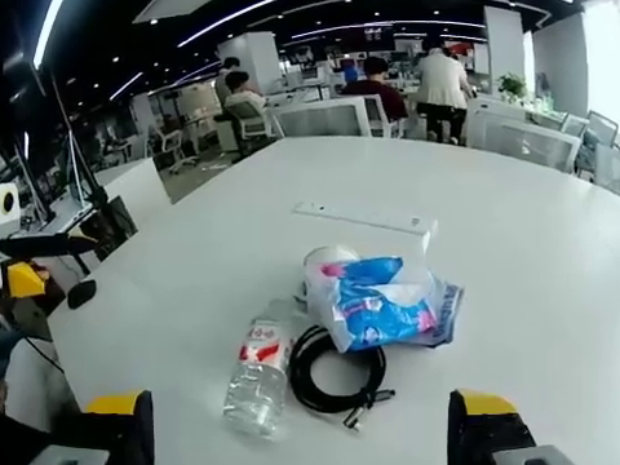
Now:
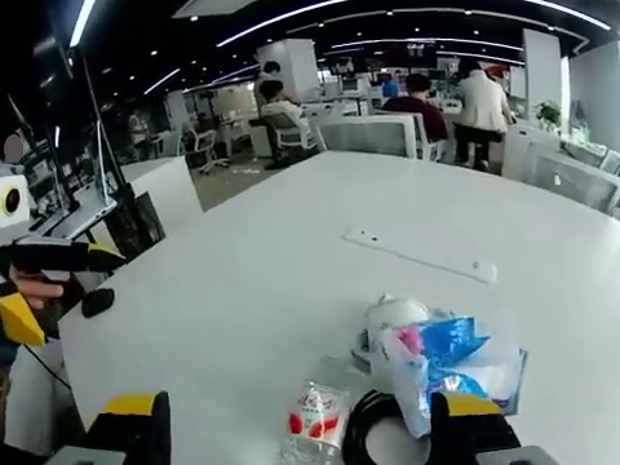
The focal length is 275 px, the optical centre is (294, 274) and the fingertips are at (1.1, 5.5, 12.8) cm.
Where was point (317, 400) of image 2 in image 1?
[261, 331]
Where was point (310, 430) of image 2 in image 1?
[255, 356]
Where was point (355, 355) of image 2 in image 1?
[297, 299]
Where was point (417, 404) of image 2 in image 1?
[333, 318]
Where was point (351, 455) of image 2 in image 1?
[300, 387]
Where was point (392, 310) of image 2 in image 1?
[321, 254]
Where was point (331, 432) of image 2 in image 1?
[273, 356]
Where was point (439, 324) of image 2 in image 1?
[363, 261]
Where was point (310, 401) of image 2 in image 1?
[255, 332]
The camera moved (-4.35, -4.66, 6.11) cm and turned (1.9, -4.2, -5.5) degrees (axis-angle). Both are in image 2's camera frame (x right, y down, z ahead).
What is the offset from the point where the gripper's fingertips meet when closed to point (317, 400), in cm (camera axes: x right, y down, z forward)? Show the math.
In image 1: (261, 331)
Lens distortion: too large to triangulate
Estimated depth ≈ 23.7 cm
Right of the camera ≈ 2.2 cm
Down from the camera ≈ 11.8 cm
Offset = (right, down, depth) − fingertips = (2.2, 11.8, 23.7) − (1.1, 5.5, 12.8) = (1.1, 6.3, 10.9) cm
Between the fingers? no
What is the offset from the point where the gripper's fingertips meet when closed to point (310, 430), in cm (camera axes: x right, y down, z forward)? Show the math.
In image 1: (255, 356)
Lens distortion: too large to triangulate
Estimated depth ≈ 21.4 cm
Right of the camera ≈ 1.4 cm
Down from the camera ≈ 13.8 cm
Offset = (right, down, depth) − fingertips = (1.4, 13.8, 21.4) − (1.1, 5.5, 12.8) = (0.3, 8.3, 8.6) cm
Between the fingers? no
